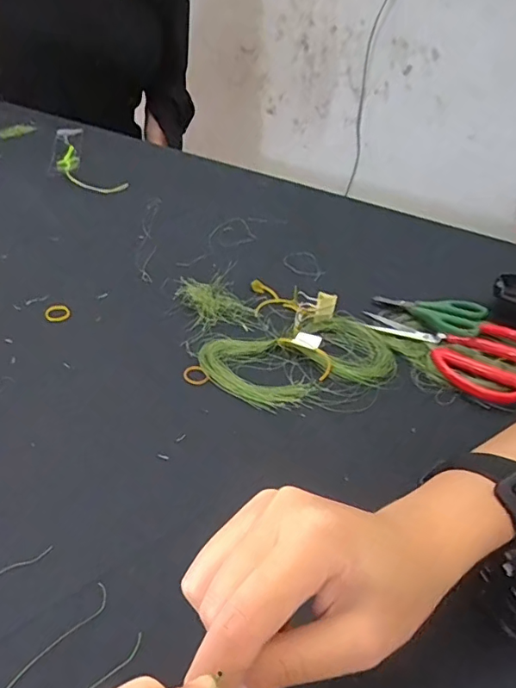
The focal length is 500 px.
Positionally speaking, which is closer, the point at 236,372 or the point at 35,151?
the point at 236,372

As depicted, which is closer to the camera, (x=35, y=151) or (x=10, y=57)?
(x=35, y=151)

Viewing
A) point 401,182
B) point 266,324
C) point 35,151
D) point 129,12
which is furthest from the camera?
point 401,182

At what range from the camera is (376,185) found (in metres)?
1.368

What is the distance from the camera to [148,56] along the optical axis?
1101 mm

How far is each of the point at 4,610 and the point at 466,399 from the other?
343 mm

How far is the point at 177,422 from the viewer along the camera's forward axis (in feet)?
1.158

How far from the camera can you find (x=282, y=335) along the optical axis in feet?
1.444

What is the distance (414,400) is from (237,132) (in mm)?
1258

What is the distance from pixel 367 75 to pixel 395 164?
0.194 m

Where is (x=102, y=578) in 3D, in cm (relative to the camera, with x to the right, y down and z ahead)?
(-8.4, 12.7, 24.9)

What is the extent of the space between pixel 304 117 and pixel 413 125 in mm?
285

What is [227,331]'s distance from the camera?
44.1cm

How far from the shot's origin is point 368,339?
0.447m

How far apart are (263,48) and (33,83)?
0.559 metres

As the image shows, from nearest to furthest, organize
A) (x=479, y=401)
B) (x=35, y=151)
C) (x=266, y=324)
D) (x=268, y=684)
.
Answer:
(x=268, y=684), (x=479, y=401), (x=266, y=324), (x=35, y=151)

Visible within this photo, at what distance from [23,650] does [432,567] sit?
0.194 m

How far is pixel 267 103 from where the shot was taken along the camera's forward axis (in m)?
1.399

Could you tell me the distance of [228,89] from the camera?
1.431 metres

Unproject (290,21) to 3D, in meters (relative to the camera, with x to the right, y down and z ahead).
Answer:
(0.065, -0.721, 1.278)

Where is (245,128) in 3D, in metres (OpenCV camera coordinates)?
(-0.043, -0.569, 1.457)

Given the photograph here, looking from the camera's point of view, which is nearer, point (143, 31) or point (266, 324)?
point (266, 324)

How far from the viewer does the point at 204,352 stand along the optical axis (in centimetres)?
41.3
